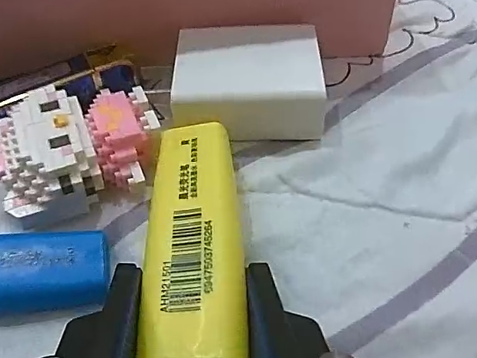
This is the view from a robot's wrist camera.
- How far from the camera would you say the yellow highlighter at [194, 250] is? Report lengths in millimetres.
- 113mm
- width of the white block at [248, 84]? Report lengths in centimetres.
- 4.9cm
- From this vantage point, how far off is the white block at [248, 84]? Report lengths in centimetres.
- 14.8cm
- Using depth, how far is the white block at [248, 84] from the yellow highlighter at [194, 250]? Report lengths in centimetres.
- 6.0cm
